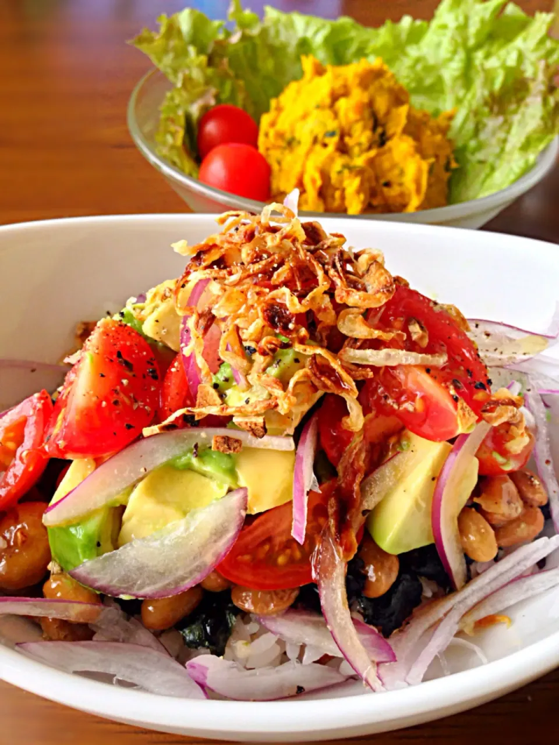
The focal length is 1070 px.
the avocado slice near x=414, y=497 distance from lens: 22.0 cm.
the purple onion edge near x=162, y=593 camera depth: 21.4 cm.
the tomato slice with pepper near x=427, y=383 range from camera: 22.1 cm.
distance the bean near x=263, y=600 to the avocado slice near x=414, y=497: 3.8 cm.
